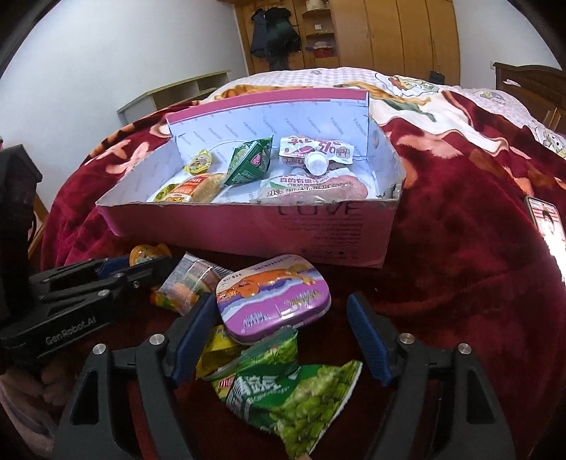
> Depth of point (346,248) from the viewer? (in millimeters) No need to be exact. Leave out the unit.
124
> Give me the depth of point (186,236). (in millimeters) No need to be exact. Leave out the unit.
152
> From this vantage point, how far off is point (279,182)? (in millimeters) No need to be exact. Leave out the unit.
146
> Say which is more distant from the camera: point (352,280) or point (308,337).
point (352,280)
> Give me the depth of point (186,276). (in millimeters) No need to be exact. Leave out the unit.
122
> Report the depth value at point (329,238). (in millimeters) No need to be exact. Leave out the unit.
120
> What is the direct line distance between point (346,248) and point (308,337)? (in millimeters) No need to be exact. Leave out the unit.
55
